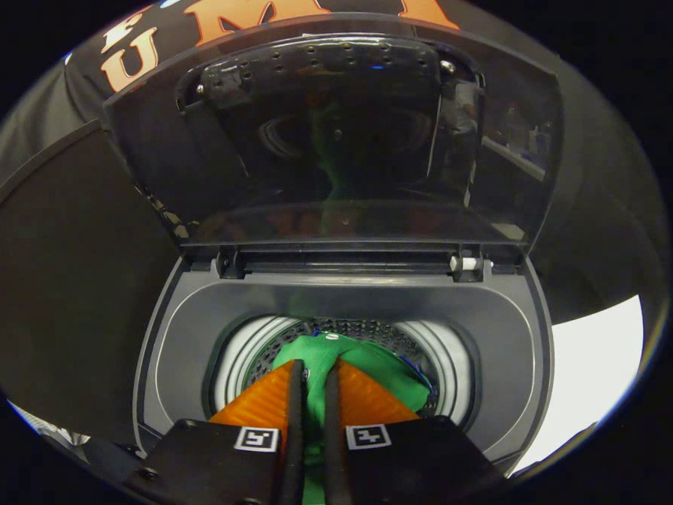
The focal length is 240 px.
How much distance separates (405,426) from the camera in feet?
0.206

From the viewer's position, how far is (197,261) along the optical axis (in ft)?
0.810

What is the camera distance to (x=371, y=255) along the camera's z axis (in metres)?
0.229

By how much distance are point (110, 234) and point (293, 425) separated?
25.0 centimetres

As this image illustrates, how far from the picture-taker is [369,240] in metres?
0.220

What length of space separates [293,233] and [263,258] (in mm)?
49

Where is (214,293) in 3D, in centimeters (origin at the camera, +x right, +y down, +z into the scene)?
(-12.6, 4.9, 22.6)

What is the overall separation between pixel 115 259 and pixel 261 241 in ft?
0.532

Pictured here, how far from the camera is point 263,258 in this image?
0.243m

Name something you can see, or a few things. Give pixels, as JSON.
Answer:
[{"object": "lid", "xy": [329, 137]}, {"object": "green cloth", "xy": [353, 361]}, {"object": "open washing machine", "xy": [345, 316]}, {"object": "drum", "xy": [442, 353]}]

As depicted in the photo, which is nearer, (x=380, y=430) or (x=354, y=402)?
(x=380, y=430)

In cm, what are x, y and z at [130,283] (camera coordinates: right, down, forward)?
(-21.5, 3.6, 18.2)

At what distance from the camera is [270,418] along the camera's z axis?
2.93 inches

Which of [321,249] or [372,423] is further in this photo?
[321,249]

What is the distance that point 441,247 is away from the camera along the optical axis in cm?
21.7

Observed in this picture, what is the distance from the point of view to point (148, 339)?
6.54 inches

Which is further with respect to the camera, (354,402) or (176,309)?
(176,309)

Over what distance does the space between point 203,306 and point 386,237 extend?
0.202m
